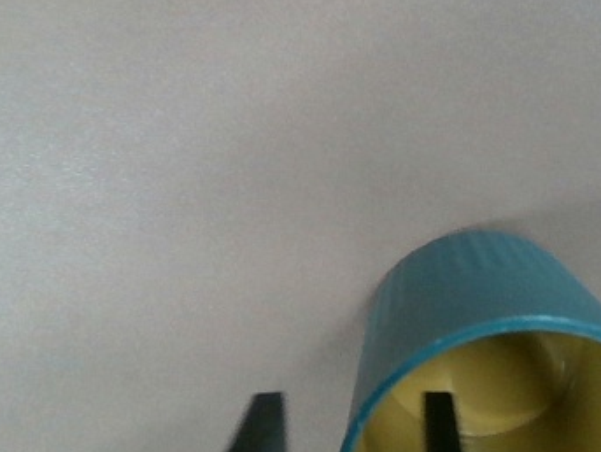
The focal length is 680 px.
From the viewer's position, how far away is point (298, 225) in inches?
9.29

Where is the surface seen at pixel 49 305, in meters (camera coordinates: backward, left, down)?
(-0.256, 0.087, 0.028)

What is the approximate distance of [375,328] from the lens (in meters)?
0.189

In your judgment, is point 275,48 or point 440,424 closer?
point 440,424

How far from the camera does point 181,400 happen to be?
0.255m

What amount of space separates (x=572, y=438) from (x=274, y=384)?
10.3cm

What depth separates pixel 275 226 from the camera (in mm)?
237

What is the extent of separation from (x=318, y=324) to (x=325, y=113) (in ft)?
0.243

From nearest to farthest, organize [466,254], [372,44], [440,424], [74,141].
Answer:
[440,424]
[466,254]
[372,44]
[74,141]

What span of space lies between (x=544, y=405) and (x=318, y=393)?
8.0 centimetres

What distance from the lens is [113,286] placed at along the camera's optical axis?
0.251 m

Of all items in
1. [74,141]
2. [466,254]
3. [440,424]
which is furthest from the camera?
[74,141]

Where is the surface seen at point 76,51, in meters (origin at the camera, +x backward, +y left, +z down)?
(-0.236, 0.074, -0.059)

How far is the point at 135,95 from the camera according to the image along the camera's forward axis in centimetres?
23.6

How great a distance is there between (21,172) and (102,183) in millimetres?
28

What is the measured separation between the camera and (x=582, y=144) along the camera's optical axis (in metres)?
0.215

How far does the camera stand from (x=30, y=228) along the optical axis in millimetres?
251

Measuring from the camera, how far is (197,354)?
0.251 metres

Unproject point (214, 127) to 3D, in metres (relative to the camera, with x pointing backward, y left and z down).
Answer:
(-0.234, 0.028, -0.034)

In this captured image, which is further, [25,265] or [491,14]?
[25,265]

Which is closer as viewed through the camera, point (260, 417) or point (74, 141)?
point (260, 417)

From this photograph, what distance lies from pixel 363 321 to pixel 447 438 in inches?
4.08

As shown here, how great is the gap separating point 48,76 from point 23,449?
5.37 inches
